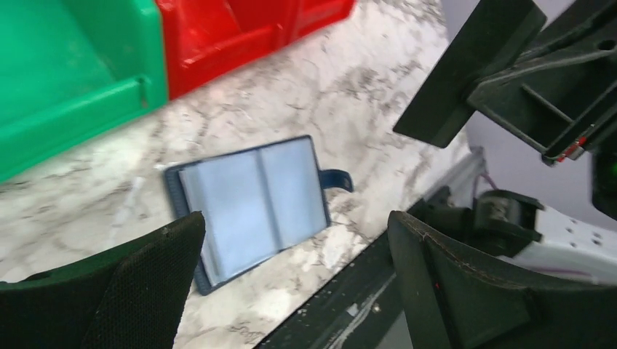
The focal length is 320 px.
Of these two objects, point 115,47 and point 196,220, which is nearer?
point 196,220

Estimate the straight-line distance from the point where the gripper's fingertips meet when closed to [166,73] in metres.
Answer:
0.12

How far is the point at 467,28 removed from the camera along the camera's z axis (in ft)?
0.50

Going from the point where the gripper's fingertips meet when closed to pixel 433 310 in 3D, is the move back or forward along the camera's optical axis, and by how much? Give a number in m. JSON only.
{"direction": "back", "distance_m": 0.051}

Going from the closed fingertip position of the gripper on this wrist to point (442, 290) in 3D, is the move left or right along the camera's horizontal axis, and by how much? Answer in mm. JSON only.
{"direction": "right", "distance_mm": 45}

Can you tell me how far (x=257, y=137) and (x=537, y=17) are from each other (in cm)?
21.8

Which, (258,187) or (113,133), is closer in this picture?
(113,133)

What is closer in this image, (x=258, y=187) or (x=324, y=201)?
(x=258, y=187)

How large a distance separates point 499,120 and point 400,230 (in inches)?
4.23

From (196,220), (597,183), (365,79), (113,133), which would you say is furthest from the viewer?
(365,79)

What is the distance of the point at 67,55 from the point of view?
0.637ft

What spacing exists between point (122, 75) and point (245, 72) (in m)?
0.11

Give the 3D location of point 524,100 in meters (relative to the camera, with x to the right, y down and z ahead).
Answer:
(0.126, -0.046, 0.184)

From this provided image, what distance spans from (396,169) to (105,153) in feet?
1.22

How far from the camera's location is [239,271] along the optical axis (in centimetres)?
26.3

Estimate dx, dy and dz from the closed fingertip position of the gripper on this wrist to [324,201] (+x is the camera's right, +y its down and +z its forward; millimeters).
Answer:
(21, 6, 189)

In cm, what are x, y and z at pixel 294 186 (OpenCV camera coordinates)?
(-1.7, 0.8, 31.0)

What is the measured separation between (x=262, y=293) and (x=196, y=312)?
6.3 centimetres

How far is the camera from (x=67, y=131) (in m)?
0.16

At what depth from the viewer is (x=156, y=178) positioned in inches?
9.04

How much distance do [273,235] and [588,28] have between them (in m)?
0.27

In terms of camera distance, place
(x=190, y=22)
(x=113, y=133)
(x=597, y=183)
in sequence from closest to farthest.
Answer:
(x=113, y=133) → (x=190, y=22) → (x=597, y=183)

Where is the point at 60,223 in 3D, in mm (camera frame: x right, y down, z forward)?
(-152, 27, 189)

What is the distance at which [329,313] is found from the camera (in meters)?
0.35

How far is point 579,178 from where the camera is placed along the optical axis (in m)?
0.61

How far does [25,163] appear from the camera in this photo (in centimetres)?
15.6

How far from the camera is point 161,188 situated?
0.23 metres
